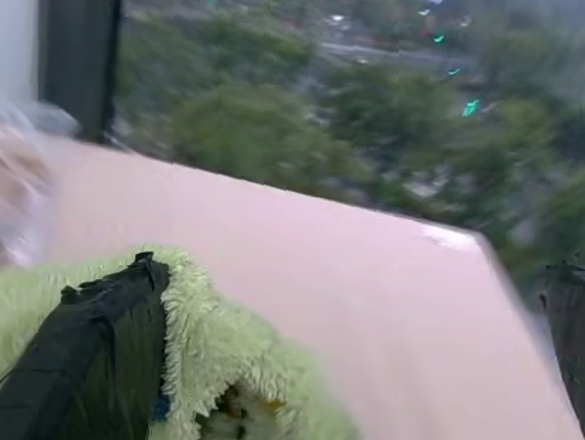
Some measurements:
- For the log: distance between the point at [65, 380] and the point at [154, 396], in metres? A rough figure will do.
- roughly 0.03 metres
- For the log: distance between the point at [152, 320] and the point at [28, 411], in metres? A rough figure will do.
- roughly 0.03 metres
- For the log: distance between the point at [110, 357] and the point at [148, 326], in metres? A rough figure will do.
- roughly 0.02 metres
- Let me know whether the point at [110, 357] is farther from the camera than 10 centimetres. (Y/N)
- N
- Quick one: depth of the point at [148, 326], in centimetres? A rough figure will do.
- About 9 centimetres from the camera.
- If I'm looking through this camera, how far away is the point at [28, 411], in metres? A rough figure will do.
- About 0.06 metres.
